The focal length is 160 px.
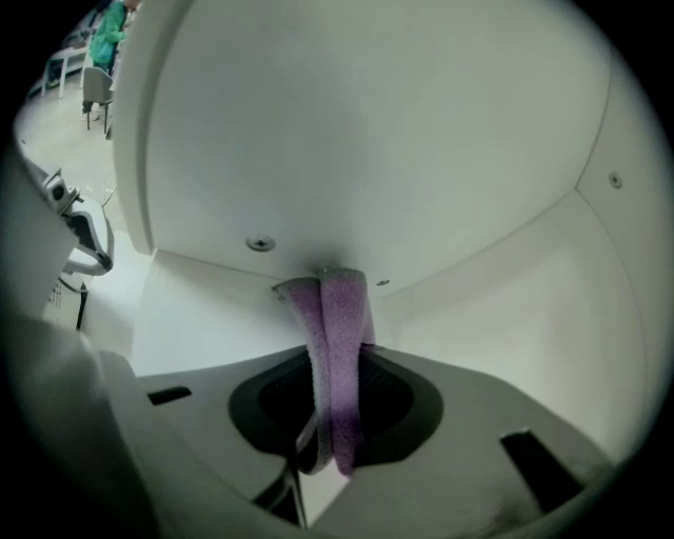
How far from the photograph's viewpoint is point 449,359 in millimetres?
148

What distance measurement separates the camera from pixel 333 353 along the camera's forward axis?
0.277 ft

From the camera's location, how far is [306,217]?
76 millimetres

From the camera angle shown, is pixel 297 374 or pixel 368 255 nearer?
pixel 297 374

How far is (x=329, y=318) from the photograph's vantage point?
9.2cm

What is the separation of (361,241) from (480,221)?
4.23 inches

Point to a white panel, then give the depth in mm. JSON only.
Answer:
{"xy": [421, 157], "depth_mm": 56}

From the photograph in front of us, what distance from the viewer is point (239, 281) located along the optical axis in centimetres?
9.5

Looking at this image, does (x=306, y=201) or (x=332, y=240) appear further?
(x=332, y=240)

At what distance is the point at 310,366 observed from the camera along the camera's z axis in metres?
0.082

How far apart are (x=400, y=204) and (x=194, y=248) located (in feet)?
0.392

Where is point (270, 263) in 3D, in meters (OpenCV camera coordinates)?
(-0.045, -0.003, 0.100)

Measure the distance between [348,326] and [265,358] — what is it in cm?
5.0

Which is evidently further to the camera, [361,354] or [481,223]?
[481,223]

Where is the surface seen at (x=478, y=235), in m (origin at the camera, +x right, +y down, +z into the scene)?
(0.136, -0.031, 0.123)

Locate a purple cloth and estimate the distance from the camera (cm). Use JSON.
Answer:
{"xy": [337, 348], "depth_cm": 8.6}

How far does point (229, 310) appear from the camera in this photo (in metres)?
0.084

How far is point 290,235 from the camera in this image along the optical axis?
0.084 metres

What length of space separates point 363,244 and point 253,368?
3.75 inches
